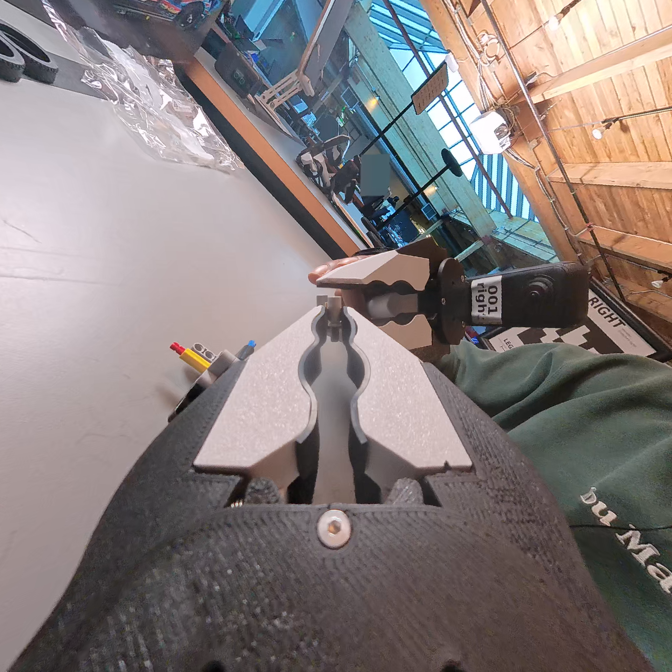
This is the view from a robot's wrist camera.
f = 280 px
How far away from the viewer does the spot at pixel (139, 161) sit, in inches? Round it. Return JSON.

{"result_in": 11}

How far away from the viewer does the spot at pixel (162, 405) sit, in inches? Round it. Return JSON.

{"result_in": 6}

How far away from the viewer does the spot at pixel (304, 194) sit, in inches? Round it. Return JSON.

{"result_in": 24}

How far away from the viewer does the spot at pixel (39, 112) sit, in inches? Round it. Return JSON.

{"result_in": 9}

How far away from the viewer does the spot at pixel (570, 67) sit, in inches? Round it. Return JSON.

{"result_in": 129}

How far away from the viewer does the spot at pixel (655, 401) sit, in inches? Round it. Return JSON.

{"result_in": 11}

